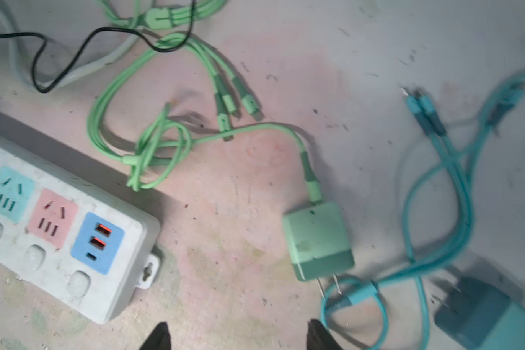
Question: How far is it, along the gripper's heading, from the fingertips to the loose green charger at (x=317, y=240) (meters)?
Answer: 0.081 m in the pointing direction.

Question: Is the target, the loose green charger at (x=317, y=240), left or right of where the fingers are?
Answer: Right, no doubt.

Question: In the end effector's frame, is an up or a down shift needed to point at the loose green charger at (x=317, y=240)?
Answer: Move down.

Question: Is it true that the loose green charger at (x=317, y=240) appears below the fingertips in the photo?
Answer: No.

